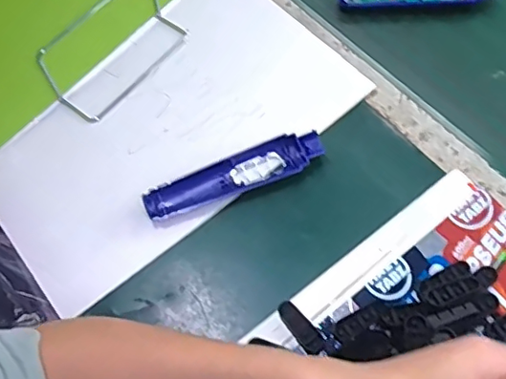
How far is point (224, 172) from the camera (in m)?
0.508
